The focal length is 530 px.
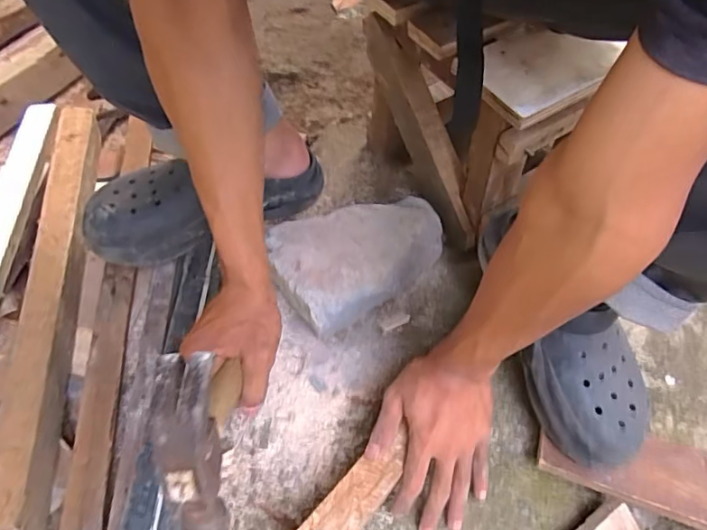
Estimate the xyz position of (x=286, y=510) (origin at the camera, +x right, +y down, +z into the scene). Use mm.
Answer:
(-61, 234, 522)

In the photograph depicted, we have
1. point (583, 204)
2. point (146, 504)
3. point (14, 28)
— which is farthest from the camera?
point (14, 28)

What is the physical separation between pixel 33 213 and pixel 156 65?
1.339 feet

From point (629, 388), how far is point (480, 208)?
0.253 meters

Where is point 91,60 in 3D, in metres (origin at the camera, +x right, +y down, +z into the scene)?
(-0.243, -0.192, 0.506)

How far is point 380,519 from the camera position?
1.690ft

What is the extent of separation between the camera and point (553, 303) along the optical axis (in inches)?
12.44

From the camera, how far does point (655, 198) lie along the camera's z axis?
9.68 inches

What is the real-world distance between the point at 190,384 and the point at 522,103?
362 millimetres

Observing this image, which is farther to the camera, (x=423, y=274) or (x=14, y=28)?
(x=14, y=28)

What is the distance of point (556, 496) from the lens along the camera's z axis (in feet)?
1.727

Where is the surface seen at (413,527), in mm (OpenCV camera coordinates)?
(60, 251, 513)

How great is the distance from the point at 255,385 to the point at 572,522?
0.345 m

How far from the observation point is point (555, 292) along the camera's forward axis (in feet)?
1.004

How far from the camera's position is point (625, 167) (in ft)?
0.799

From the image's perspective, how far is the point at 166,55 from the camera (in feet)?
1.259

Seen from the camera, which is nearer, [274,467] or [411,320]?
[274,467]

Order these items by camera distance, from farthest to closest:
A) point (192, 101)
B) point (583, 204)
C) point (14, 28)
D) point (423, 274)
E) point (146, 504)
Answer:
1. point (14, 28)
2. point (423, 274)
3. point (146, 504)
4. point (192, 101)
5. point (583, 204)

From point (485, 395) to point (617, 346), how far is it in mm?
141

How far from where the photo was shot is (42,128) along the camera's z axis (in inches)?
30.72

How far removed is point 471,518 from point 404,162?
47.4cm

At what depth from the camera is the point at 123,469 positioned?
0.514 m

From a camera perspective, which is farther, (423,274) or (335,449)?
(423,274)
